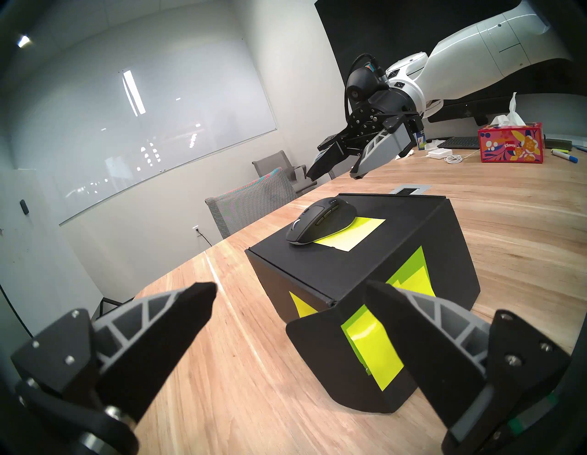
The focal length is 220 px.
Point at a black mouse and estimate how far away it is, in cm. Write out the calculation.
Pixel: (329, 215)
Edges: (286, 232), (353, 205)
Size in pixels = sqrt((353 - 286)^2 + (232 - 205)^2) = 72 px
Physical size ≈ 10.3 cm
Depth = focal length * physical size / size in pixels = 220 * 10.3 / 72 = 31.5 cm
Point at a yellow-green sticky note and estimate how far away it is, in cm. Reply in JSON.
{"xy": [349, 237], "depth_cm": 27.6}
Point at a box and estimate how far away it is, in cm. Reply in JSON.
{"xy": [504, 144], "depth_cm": 61.3}
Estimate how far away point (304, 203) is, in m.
1.018
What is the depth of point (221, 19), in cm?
226.7
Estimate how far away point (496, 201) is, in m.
0.474
